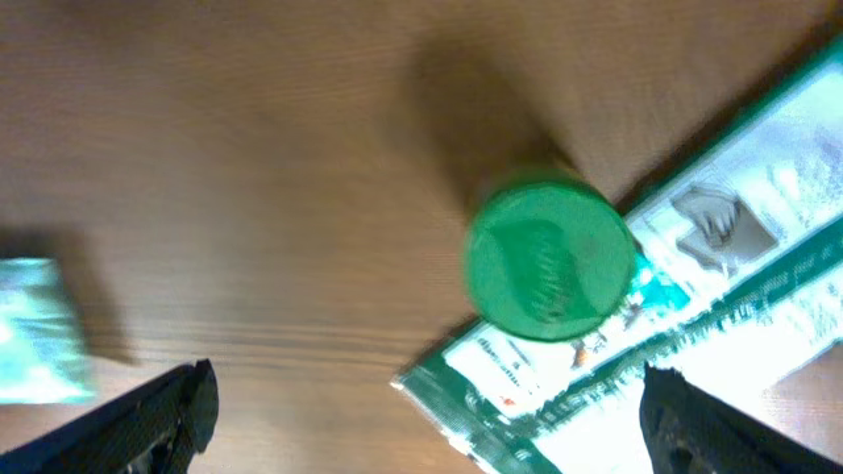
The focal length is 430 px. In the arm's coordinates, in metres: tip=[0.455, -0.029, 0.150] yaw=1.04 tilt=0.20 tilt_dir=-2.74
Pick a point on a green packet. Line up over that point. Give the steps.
Green packet: at (528, 402)
Going straight down, the gripper lands at: (464, 214)
Error right in the image ~ 0.044 m
Error up in the image ~ -0.119 m
Image right, in the arm's axes = (cos(yaw), sin(yaw)) = (cos(1.04), sin(1.04)) = (0.506, 0.862)
Image up, in the arm's axes = (-sin(yaw), cos(yaw)) = (-0.862, 0.506)
Move = error right * image right + error up * image up = 0.044 * (0.506, 0.862) + (-0.119) * (-0.862, 0.506) = (0.125, -0.022) m
Goal = tip + move = (0.455, -0.029) + (0.125, -0.022) = (0.580, -0.051) m
Distance to move = sqrt(0.125**2 + (-0.022)**2) = 0.127 m
Lined up before moving (within 0.02 m)? 0.127 >= 0.02, so no
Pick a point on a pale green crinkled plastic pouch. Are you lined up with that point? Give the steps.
Pale green crinkled plastic pouch: at (45, 370)
Going straight down, the gripper lands at: (464, 214)
Error right in the image ~ -0.302 m
Error up in the image ~ -0.128 m
Image right, in the arm's axes = (cos(yaw), sin(yaw)) = (cos(1.04), sin(1.04)) = (0.506, 0.862)
Image up, in the arm's axes = (-sin(yaw), cos(yaw)) = (-0.862, 0.506)
Move = error right * image right + error up * image up = -0.302 * (0.506, 0.862) + (-0.128) * (-0.862, 0.506) = (-0.042, -0.325) m
Goal = tip + move = (0.455, -0.029) + (-0.042, -0.325) = (0.413, -0.354) m
Distance to move = sqrt((-0.042)**2 + (-0.325)**2) = 0.328 m
Lined up (within 0.02 m)? 0.328 >= 0.02, so no
